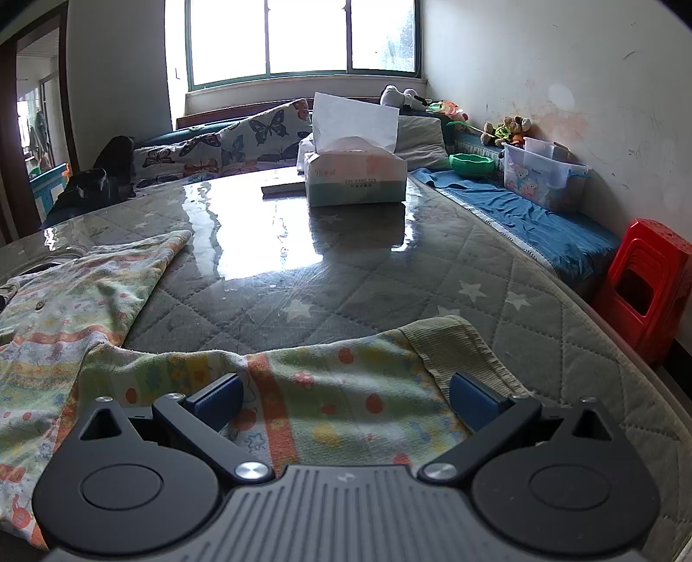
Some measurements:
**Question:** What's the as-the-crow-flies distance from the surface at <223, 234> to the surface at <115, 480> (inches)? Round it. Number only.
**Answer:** 12

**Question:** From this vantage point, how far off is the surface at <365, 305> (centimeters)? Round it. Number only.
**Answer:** 22

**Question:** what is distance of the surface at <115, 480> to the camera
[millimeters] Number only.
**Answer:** 43

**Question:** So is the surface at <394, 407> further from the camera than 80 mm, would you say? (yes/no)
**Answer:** yes

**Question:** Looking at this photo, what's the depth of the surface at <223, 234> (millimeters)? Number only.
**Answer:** 324

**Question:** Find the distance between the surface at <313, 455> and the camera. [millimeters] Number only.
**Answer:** 129

